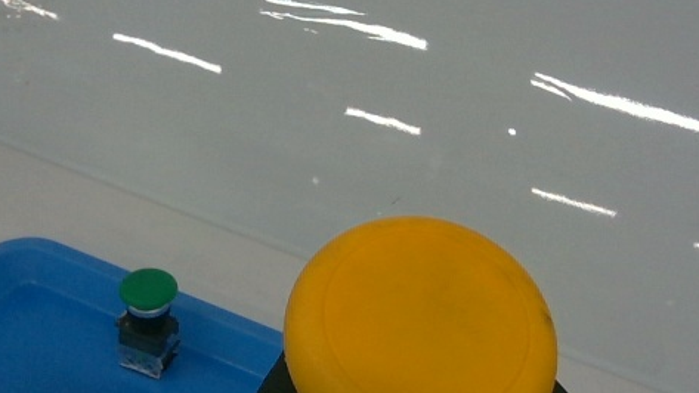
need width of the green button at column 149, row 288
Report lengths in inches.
1.4 inches.
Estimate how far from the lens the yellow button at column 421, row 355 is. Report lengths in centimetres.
7.1 centimetres.
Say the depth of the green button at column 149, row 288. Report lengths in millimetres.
392 millimetres.
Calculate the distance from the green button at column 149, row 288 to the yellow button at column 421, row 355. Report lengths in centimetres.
35.1 centimetres.
